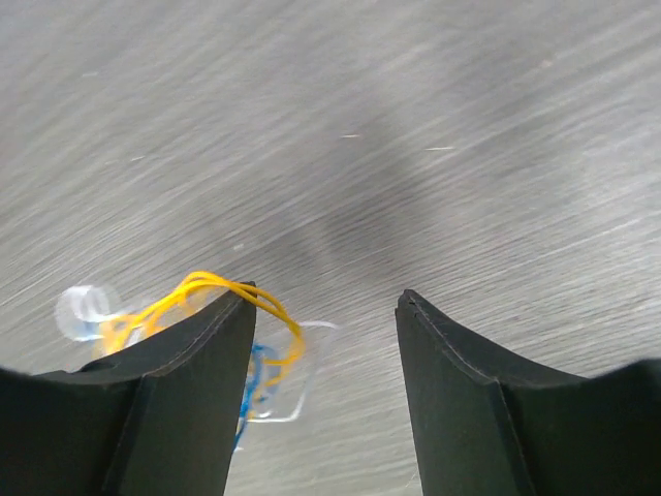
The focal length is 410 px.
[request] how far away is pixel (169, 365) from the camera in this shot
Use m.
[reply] The range from the camera to pixel (169, 365) is 0.077 m.
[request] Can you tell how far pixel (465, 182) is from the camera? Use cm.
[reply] The depth of pixel (465, 182) is 20.5 cm.
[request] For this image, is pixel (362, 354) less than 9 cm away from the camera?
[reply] no
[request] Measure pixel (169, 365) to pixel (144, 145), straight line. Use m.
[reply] The Euclidean distance from pixel (169, 365) to pixel (144, 145) measures 0.221 m.
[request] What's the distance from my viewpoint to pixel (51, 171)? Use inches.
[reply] In camera coordinates, pixel (51, 171) has a depth of 11.2 in.
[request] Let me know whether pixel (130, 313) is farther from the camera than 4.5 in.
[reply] yes
